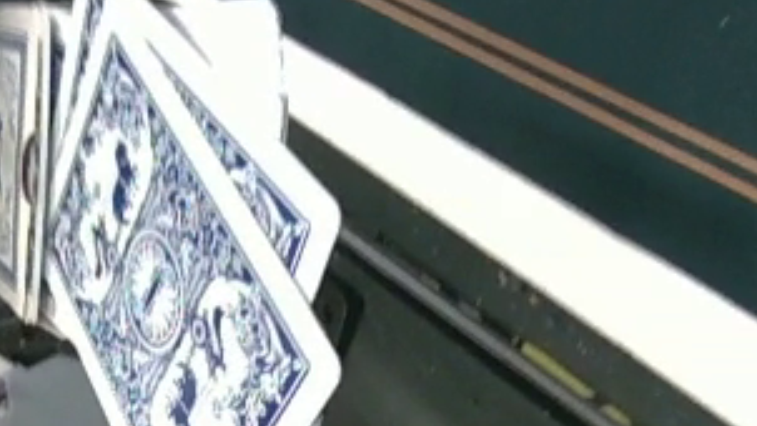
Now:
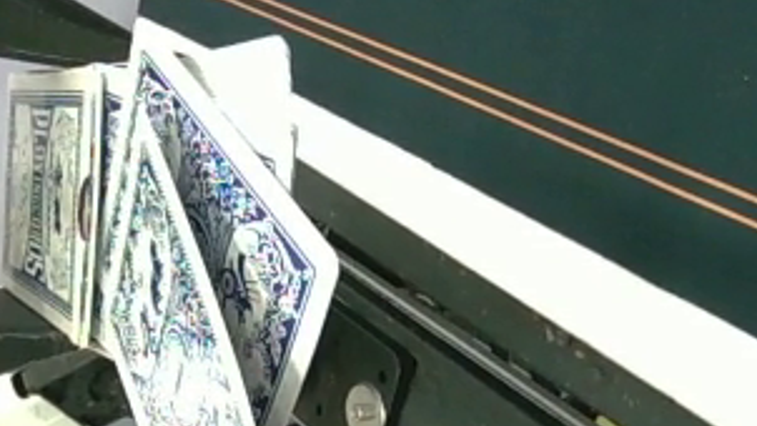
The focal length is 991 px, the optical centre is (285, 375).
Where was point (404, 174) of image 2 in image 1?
[355, 102]
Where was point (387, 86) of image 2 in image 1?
[338, 7]
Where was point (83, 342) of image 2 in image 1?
[31, 316]
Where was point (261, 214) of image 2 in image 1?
moved
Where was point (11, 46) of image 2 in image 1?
out of view
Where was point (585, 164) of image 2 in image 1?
[549, 103]
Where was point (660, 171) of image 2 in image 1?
[628, 116]
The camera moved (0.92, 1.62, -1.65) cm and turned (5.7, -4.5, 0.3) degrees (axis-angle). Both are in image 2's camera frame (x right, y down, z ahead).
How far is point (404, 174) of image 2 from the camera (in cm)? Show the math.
In image 1: (355, 102)
Lens distortion: small
Without the rotation = (355, 102) rotated by (-5.7, 4.5, -0.3) degrees = (430, 203)
Shift in y = 203 - 174 = 29 px
Pixels from centre = 203 - 375 = -172 px
Depth = (focal length · move down - pixels from centre · move ahead) / shift = (991 · 1.62 - (-172) · (-1.65)) / 29 = (1605.42 - 283.8) / 29 = 1321.62 / 29 = 45.6 cm
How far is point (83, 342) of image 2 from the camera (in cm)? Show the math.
In image 1: (31, 316)
Lens distortion: small
Without the rotation = (31, 316) rotated by (-5.7, 4.5, -0.3) degrees = (113, 416)
Shift in y = 416 - 342 = 74 px
Pixels from centre = 416 - 375 = 41 px
Depth = (focal length · move down - pixels from centre · move ahead) / shift = (991 · 1.62 - 41 · (-1.65)) / 74 = (1605.42 - (-67.65)) / 74 = 1673.07 / 74 = 22.6 cm
